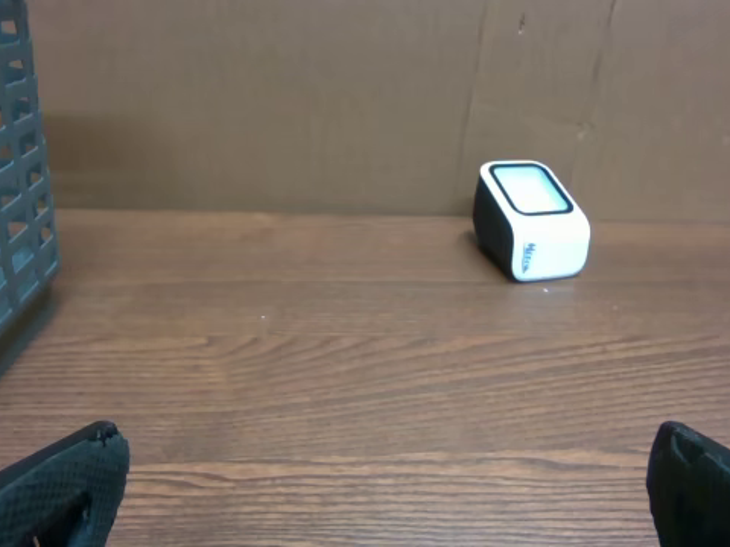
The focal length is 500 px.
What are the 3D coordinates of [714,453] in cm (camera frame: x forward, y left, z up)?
(7.0, -5.1, -2.6)

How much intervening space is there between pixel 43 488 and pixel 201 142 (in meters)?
0.569

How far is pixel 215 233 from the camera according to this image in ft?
1.849

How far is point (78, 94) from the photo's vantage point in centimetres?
56.4

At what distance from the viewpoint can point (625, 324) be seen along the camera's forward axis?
43.5 cm

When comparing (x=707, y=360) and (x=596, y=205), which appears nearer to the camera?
(x=707, y=360)

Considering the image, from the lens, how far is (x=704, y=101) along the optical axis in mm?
583

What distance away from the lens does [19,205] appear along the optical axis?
0.336 m

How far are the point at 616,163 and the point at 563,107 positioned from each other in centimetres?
10.9

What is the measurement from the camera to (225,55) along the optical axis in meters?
0.547

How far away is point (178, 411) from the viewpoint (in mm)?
326

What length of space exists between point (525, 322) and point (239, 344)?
24.4 cm

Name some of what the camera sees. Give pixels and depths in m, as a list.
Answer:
- scanner [534, 221]: 0.480 m

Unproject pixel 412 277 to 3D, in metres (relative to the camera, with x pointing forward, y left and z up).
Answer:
(0.494, -0.048, -0.004)

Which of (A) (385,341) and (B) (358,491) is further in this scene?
(A) (385,341)

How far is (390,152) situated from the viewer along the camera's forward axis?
0.604 metres

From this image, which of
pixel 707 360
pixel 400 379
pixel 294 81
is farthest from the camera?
pixel 294 81

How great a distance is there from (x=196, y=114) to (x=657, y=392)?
541mm
